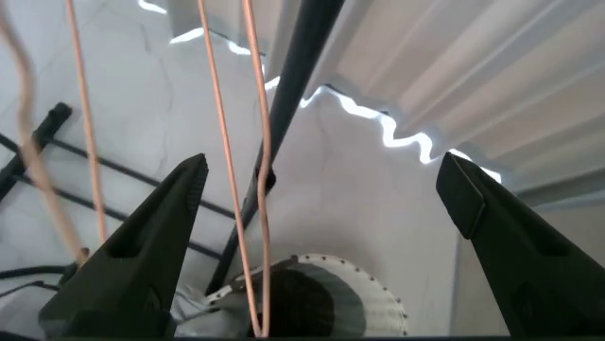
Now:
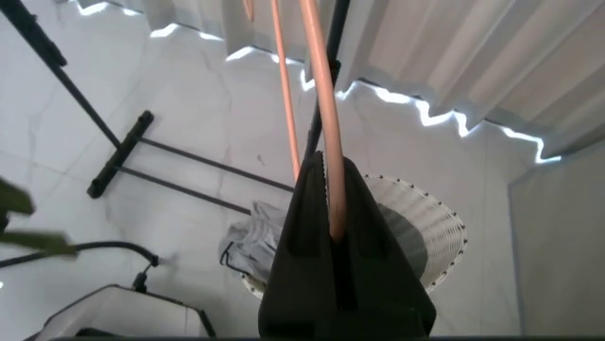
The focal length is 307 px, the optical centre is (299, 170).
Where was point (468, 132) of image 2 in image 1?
[430, 160]
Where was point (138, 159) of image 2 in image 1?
[46, 167]
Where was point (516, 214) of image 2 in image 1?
[462, 253]
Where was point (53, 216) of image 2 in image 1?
out of view
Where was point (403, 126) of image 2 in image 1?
[365, 146]
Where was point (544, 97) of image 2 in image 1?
[512, 139]
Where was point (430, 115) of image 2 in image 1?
[395, 137]
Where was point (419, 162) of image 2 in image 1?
[376, 190]
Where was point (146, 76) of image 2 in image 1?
[63, 52]
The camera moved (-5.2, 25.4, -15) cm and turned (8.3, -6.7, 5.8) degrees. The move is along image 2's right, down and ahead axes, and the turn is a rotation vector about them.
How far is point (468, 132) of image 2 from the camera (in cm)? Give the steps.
In image 1: (430, 160)
Lens distortion: small
Corrected for the turn = (430, 160) rotated by (-8.3, 6.7, -5.8) degrees = (476, 189)
Parallax in y = 189 - 132 = 57 px
Pixels from centre = 189 - 170 = 19 px
Depth = (focal length * move down - pixels from centre * move ahead) / parallax = (307 * 25.4 - 19 * (-15)) / 57 = (7797.8 - (-285)) / 57 = 8082.8 / 57 = 141.8 cm
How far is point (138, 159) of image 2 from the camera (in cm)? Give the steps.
In image 1: (46, 167)
Lens distortion: small
Corrected for the turn = (46, 167) rotated by (-8.3, 6.7, -5.8) degrees = (101, 232)
Parallax in y = 232 - 159 = 73 px
Pixels from centre = 232 - 170 = 62 px
Depth = (focal length * move down - pixels from centre * move ahead) / parallax = (307 * 25.4 - 62 * (-15)) / 73 = (7797.8 - (-930)) / 73 = 8727.8 / 73 = 119.6 cm
